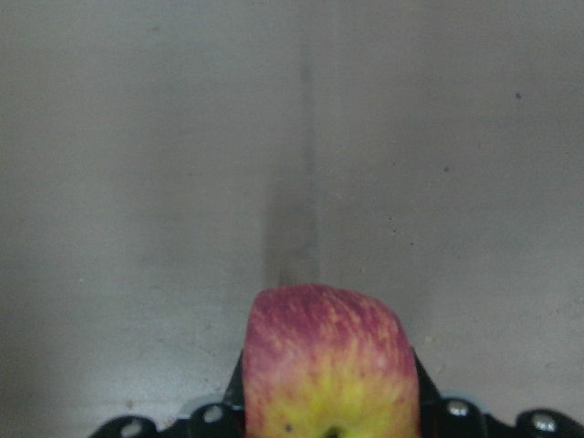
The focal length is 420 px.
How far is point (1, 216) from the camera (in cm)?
19.2
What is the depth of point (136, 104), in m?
0.19
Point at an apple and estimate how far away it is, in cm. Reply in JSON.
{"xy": [329, 362], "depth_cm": 11.1}
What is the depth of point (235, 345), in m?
0.19
